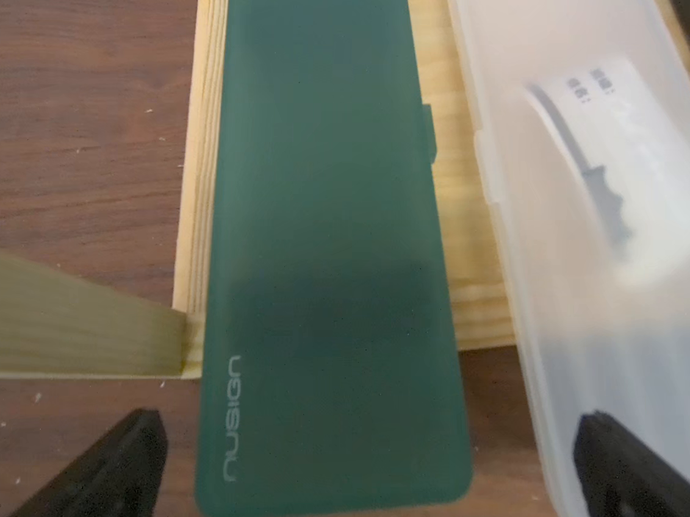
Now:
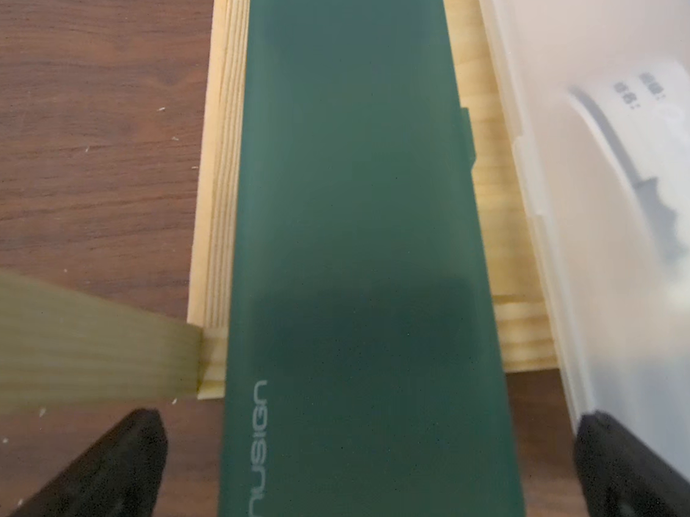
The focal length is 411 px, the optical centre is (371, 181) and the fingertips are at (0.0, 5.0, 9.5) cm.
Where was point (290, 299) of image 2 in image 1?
[263, 283]
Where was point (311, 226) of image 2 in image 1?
[284, 216]
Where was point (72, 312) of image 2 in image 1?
[62, 291]
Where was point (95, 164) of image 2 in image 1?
[86, 164]
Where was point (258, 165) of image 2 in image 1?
[235, 161]
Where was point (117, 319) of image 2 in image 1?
[103, 300]
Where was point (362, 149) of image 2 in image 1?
[332, 145]
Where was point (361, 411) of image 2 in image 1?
[326, 382]
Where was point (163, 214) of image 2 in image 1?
[150, 210]
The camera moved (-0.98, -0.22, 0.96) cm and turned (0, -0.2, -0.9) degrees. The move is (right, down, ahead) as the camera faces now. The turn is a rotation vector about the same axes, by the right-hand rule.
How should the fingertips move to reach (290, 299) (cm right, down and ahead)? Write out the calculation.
Same point in image 1: (263, 283)
Lens distortion: small
Without the rotation = (263, 283) rotated by (0, 0.2, 0.9) degrees = (263, 281)
Parallax in x = 263 - 290 = -27 px
Pixels from centre = 263 - 371 = -108 px
Depth = (focal length * move right - pixels from centre * move ahead) / parallax = (411 * (-0.98) - (-108) * 0.96) / (-27) = (-402.78 - (-103.68)) / (-27) = -299.1 / (-27) = 11.1 cm
Right of the camera: about -2.2 cm
Down from the camera: about 3.0 cm
From the fingertips = (right, down, depth) - fingertips = (-2.2, 3.0, 11.1) - (0.0, 5.0, 9.5) = (-2.2, -2.0, 1.6) cm
Between the fingers? no
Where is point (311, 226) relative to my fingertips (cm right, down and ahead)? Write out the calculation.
Same point in image 1: (284, 216)
Lens distortion: small
Without the rotation = (284, 216) rotated by (0, 0.2, 0.9) degrees = (285, 215)
Parallax in x = 285 - 311 = -26 px
Pixels from centre = 285 - 371 = -86 px
Depth = (focal length * move right - pixels from centre * move ahead) / parallax = (411 * (-0.98) - (-86) * 0.96) / (-26) = (-402.78 - (-82.56)) / (-26) = -320.22 / (-26) = 12.3 cm
Right of the camera = (x - centre x) * depth / focal length = (311 - 371) * 12.3 / 411 = -1.8 cm
Down from the camera = (y - centre y) * depth / focal length = (226 - 181) * 12.3 / 411 = 1.3 cm
From the fingertips = (right, down, depth) - fingertips = (-1.8, 1.3, 12.3) - (0.0, 5.0, 9.5) = (-1.8, -3.7, 2.8) cm
Between the fingers? no
